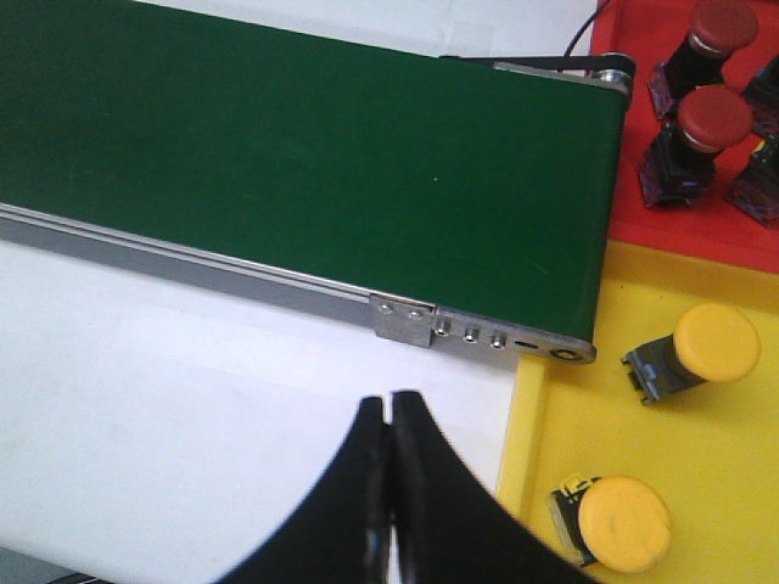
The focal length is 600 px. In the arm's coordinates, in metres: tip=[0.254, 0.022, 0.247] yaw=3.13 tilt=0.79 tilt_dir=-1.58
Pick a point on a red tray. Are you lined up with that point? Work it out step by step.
Red tray: at (642, 29)
Spot straight below the gripper: (404, 517)
Error right in the picture ≈ 0.183 m
Error up in the picture ≈ 0.328 m
Picture right, in the arm's axes = (cos(yaw), sin(yaw)) = (cos(3.13), sin(3.13)) = (-1.000, 0.012)
Picture up, in the arm's axes = (-sin(yaw), cos(yaw)) = (-0.012, -1.000)
Move = error right × picture right + error up × picture up = 0.183 × (-1.000, 0.012) + 0.328 × (-0.012, -1.000) = (-0.187, -0.326) m
Goal = tip + move = (0.254, 0.022) + (-0.187, -0.326) = (0.067, -0.304) m
Length of the move = √((-0.187)² + (-0.326)²) = 0.376 m
Lined up (within 0.02 m)? 0.376 ≥ 0.02, so no
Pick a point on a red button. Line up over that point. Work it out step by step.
Red button: at (715, 116)
Spot straight below the gripper: (404, 517)
Error right in the picture ≈ 0.171 m
Error up in the picture ≈ 0.190 m
Picture right, in the arm's axes = (cos(yaw), sin(yaw)) = (cos(3.13), sin(3.13)) = (-1.000, 0.012)
Picture up, in the arm's axes = (-sin(yaw), cos(yaw)) = (-0.012, -1.000)
Move = error right × picture right + error up × picture up = 0.171 × (-1.000, 0.012) + 0.190 × (-0.012, -1.000) = (-0.173, -0.188) m
Goal = tip + move = (0.254, 0.022) + (-0.173, -0.188) = (0.081, -0.166) m
Length of the move = √((-0.173)² + (-0.188)²) = 0.255 m
Lined up before moving (within 0.02 m)? 0.255 ≥ 0.02, so no
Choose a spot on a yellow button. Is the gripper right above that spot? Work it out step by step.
Yellow button: at (623, 516)
Spot straight below the gripper: (404, 517)
Error right in the picture ≈ 0.092 m
Error up in the picture ≈ -0.006 m
Picture right, in the arm's axes = (cos(yaw), sin(yaw)) = (cos(3.13), sin(3.13)) = (-1.000, 0.012)
Picture up, in the arm's axes = (-sin(yaw), cos(yaw)) = (-0.012, -1.000)
Move = error right × picture right + error up × picture up = 0.092 × (-1.000, 0.012) + (-0.006) × (-0.012, -1.000) = (-0.092, 0.007) m
Goal = tip + move = (0.254, 0.022) + (-0.092, 0.007) = (0.162, 0.029) m
Length of the move = √((-0.092)² + 0.007²) = 0.092 m
Lined up (within 0.02 m)? 0.092 ≥ 0.02, so no
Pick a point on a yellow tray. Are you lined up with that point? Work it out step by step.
Yellow tray: at (704, 444)
Spot straight below the gripper: (404, 517)
Error right in the picture ≈ 0.167 m
Error up in the picture ≈ 0.035 m
Picture right, in the arm's axes = (cos(yaw), sin(yaw)) = (cos(3.13), sin(3.13)) = (-1.000, 0.012)
Picture up, in the arm's axes = (-sin(yaw), cos(yaw)) = (-0.012, -1.000)
Move = error right × picture right + error up × picture up = 0.167 × (-1.000, 0.012) + 0.035 × (-0.012, -1.000) = (-0.167, -0.033) m
Goal = tip + move = (0.254, 0.022) + (-0.167, -0.033) = (0.087, -0.011) m
Length of the move = √((-0.167)² + (-0.033)²) = 0.170 m
Lined up (within 0.02 m)? 0.170 ≥ 0.02, so no
